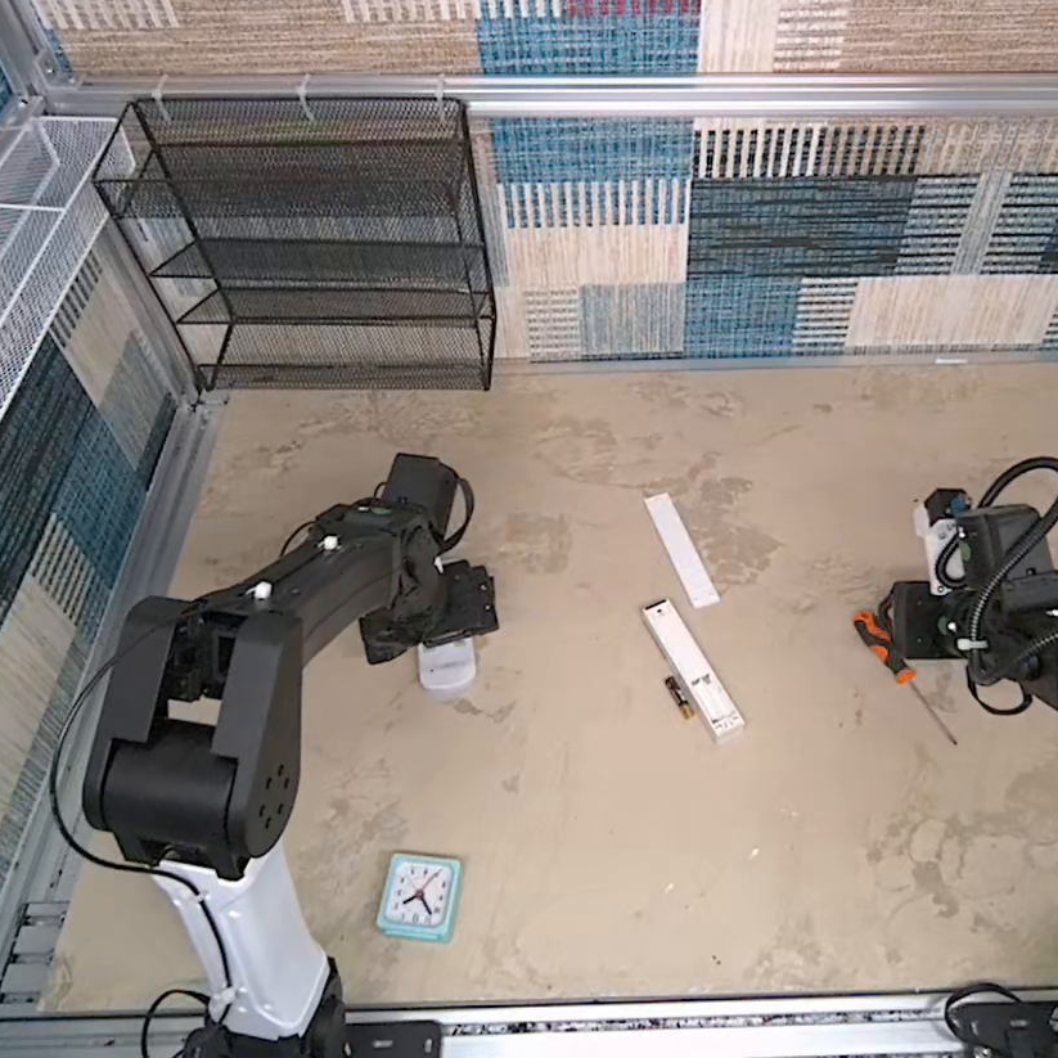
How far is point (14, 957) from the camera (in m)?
0.824
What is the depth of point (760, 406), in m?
1.208
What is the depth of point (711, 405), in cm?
120.2
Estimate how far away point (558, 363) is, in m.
1.275
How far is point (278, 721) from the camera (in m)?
0.511
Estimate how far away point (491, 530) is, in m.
1.083
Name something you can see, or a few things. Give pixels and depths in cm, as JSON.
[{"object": "teal square clock", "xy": [419, 891], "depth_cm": 81.4}, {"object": "black wire mesh shelf", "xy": [292, 243], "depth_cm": 112.9}]
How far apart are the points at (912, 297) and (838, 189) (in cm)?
20.4
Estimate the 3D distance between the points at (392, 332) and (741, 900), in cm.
76.6
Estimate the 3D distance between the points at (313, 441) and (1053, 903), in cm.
90.5
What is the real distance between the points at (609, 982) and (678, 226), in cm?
77.9
